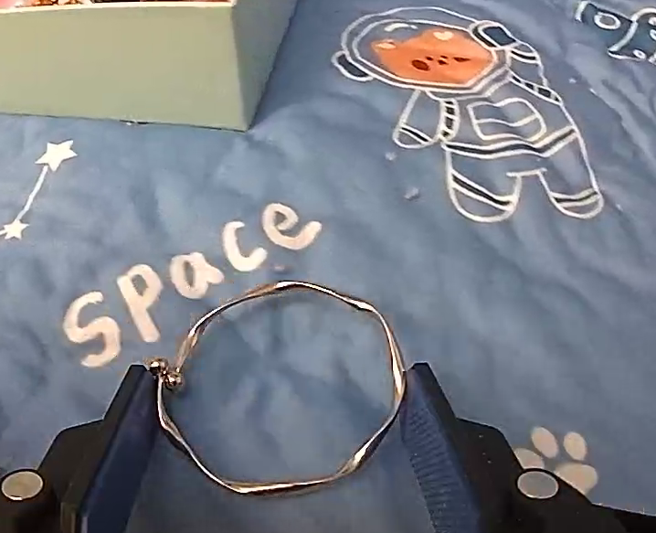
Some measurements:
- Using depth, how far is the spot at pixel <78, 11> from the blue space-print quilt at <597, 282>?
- 17.3cm
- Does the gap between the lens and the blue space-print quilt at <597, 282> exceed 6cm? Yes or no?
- yes
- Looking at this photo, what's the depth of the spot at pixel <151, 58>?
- 16.0cm
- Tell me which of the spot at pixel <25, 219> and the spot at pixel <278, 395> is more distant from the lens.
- the spot at pixel <25, 219>
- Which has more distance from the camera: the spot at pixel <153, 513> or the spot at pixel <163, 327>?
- the spot at pixel <163, 327>
